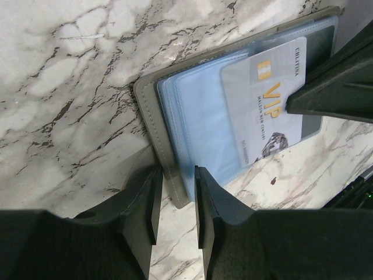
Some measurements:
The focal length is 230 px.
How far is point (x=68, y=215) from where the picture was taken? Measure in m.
Roughly 0.136 m from the viewpoint.
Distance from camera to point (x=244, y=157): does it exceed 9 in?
no
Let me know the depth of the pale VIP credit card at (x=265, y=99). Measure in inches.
The camera is 6.0 in from the pale VIP credit card at (x=265, y=99).
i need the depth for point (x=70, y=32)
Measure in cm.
That's 9.7 cm.
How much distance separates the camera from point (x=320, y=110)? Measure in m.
Its depth is about 0.157 m.
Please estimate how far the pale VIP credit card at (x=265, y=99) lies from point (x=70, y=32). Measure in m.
I'd say 0.118 m.
